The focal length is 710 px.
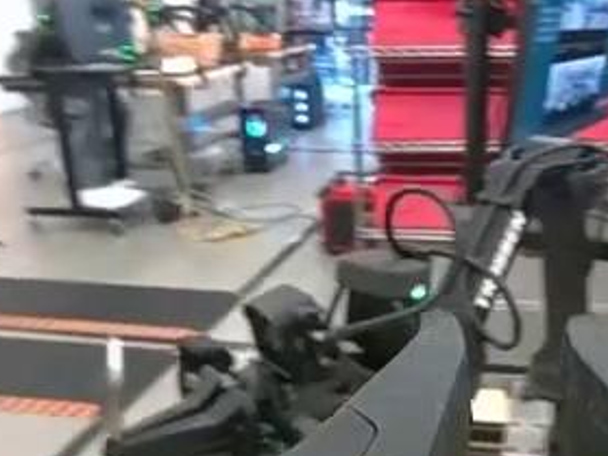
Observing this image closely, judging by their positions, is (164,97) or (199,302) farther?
(164,97)

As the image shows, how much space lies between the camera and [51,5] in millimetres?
3965

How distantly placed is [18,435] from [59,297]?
1.078 meters

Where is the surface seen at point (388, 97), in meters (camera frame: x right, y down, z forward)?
(0.319, -0.485, 2.616)

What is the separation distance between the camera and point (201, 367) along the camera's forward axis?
19.94 inches

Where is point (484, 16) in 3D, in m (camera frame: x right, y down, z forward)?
(0.326, -0.384, 1.241)

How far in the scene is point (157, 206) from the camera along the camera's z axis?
4414 mm

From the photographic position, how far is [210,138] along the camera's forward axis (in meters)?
5.172

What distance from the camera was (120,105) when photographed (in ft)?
14.788

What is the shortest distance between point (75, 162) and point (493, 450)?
3.863 meters

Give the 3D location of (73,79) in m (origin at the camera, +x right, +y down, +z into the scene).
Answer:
(-1.193, -0.792, 4.106)

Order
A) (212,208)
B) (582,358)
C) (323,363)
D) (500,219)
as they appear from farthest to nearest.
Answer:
(212,208), (500,219), (323,363), (582,358)

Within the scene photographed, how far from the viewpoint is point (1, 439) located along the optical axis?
8.002ft

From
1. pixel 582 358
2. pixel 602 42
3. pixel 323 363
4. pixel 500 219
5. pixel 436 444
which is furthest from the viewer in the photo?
pixel 602 42

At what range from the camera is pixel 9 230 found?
439.7cm

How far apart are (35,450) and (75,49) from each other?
235.7cm

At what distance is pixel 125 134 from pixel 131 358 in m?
2.026

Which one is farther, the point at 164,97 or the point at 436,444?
the point at 164,97

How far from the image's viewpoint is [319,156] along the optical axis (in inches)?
222.24

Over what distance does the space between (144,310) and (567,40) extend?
94.95 inches

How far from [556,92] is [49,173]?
431.6 centimetres

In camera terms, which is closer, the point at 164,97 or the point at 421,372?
the point at 421,372

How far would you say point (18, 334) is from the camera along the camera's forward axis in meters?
3.136
